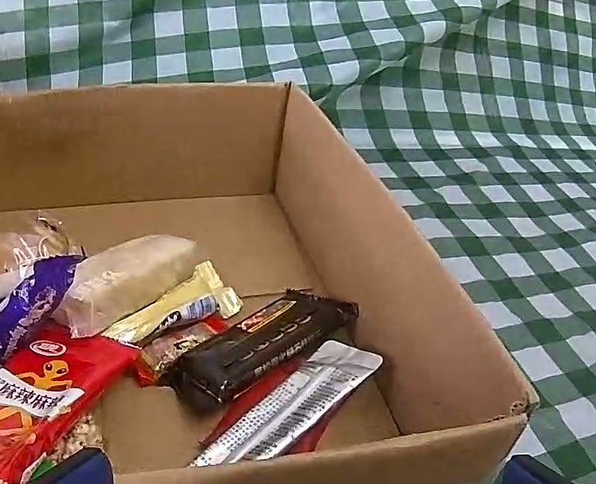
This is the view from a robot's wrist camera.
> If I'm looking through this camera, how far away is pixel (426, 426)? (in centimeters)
~28.4 centimeters
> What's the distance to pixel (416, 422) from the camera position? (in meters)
~0.293 meters
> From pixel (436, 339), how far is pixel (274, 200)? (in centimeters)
~26.2 centimeters
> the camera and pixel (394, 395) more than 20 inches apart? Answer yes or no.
No
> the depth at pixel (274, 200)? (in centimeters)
~51.0 centimeters
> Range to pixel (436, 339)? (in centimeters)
~27.6 centimeters
